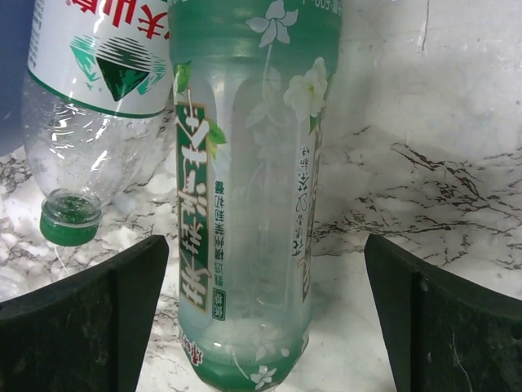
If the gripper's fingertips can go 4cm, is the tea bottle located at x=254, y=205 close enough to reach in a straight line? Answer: Yes.
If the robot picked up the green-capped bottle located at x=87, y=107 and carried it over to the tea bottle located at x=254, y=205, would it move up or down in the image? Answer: down
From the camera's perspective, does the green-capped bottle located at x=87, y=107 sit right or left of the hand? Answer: left
